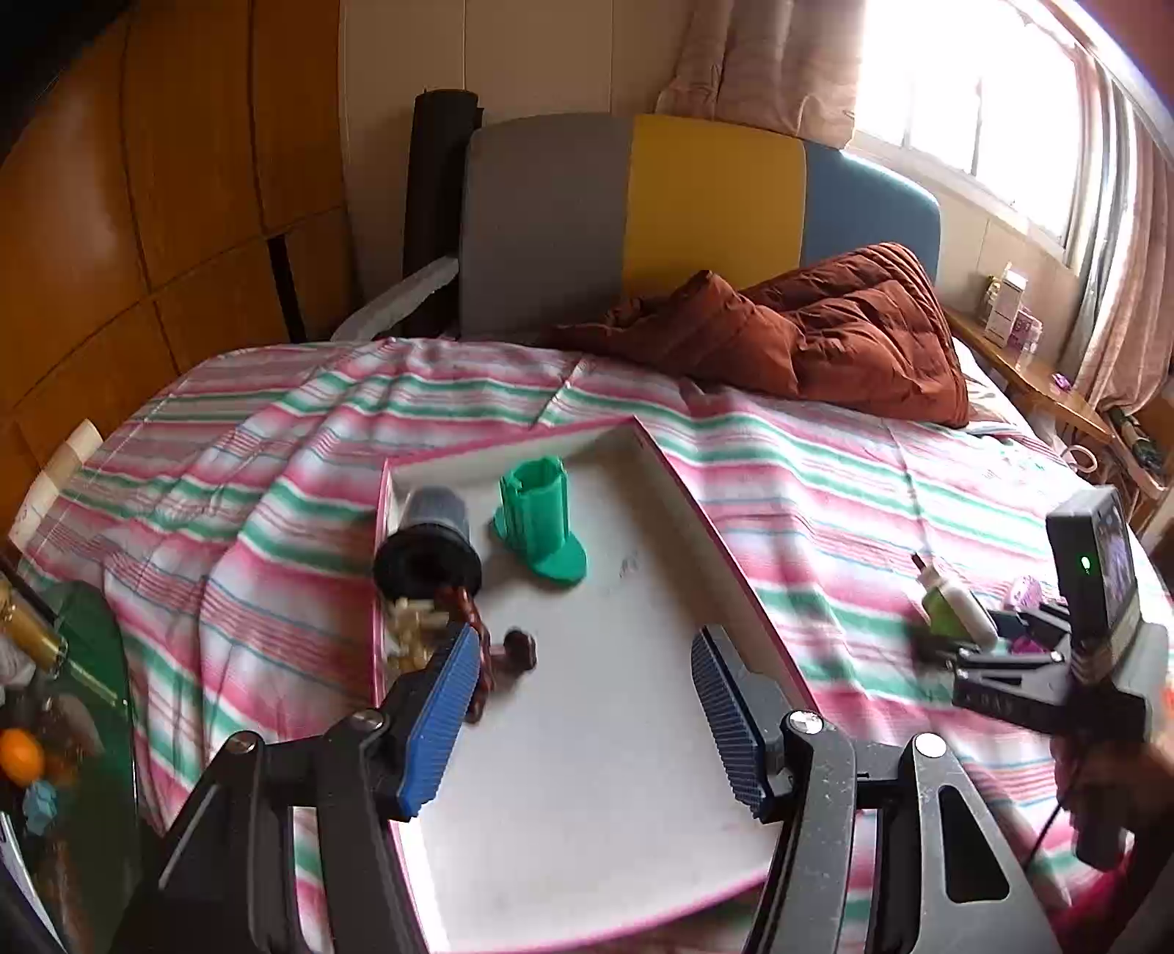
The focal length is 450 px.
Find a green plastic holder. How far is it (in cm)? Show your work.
Position in the image: (532, 521)
Opposite edges: (521, 463), (549, 578)
Span in pixels = sqrt((549 - 521)**2 + (578 - 463)**2) = 118 px
True span ~ 6.8 cm
Distance = focal length * true span / span in pixels = 450 * 6.8 / 118 = 25.9 cm
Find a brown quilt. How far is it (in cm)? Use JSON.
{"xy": [853, 329], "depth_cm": 43.2}
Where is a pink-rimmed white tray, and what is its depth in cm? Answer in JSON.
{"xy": [585, 816], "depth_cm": 16.7}
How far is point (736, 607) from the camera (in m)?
0.232
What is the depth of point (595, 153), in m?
0.730
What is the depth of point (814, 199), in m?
0.689
